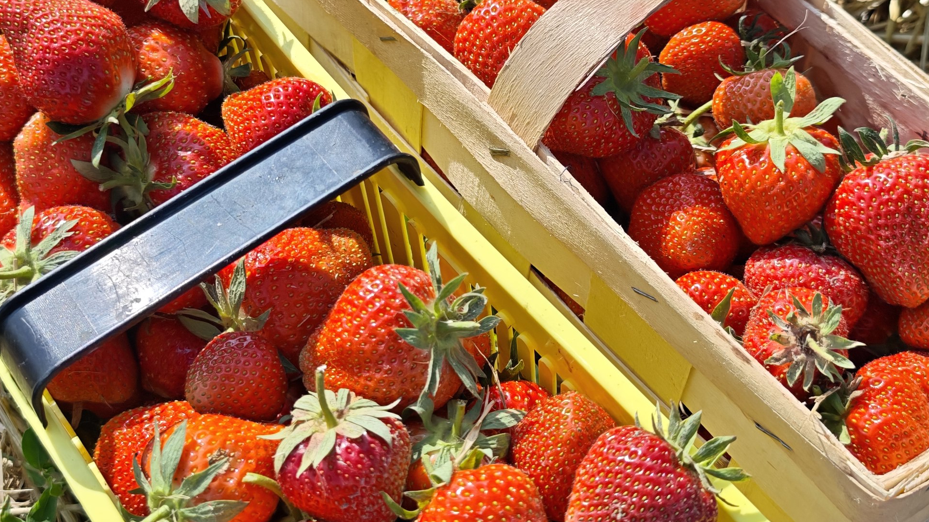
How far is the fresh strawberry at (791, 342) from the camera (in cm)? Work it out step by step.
Edge pixels: (742, 342), (850, 342)
Physical size ≈ 3.4 cm
Apparent size = 850 - 742 = 108 px
Focal length ≈ 1310 px
Depth = focal length · physical size / apparent size = 1310 · 3.4 / 108 = 41.2 cm
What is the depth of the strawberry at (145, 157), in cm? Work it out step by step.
Edge pixels: (101, 188), (208, 123)
Physical size ≈ 4.6 cm
Apparent size = √((208 - 101)² + (188 - 123)²) = 125 px
Depth = focal length · physical size / apparent size = 1310 · 4.6 / 125 = 48.2 cm
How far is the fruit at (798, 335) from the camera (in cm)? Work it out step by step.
Edge pixels: (742, 342), (850, 342)
Physical size ≈ 3.4 cm
Apparent size = 850 - 742 = 108 px
Depth = focal length · physical size / apparent size = 1310 · 3.4 / 108 = 41.2 cm
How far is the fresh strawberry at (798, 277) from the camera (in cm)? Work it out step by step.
Edge pixels: (747, 259), (867, 305)
Physical size ≈ 4.8 cm
Apparent size = √((867 - 747)² + (305 - 259)²) = 129 px
Depth = focal length · physical size / apparent size = 1310 · 4.8 / 129 = 48.7 cm
